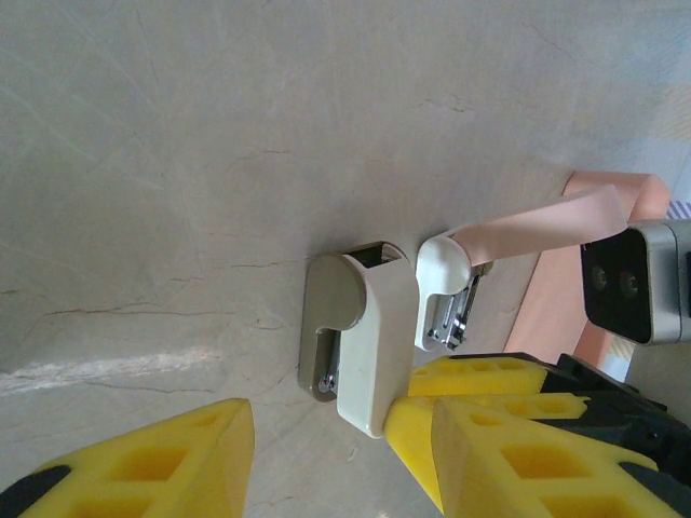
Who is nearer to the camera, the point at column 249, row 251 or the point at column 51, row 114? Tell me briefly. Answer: It's the point at column 51, row 114.
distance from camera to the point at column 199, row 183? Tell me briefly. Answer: I'd say 10.8 centimeters.
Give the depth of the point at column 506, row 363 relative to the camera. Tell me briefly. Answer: About 17.5 centimeters.
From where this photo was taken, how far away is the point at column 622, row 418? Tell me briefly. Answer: It's 12.6 centimeters away.
